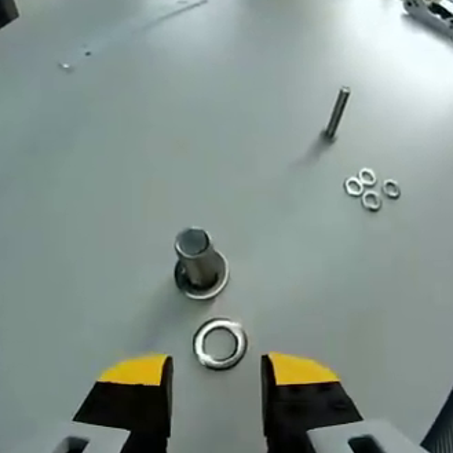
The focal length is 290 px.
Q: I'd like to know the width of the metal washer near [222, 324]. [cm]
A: 3.7 cm
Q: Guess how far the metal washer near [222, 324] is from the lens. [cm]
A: 19.5 cm
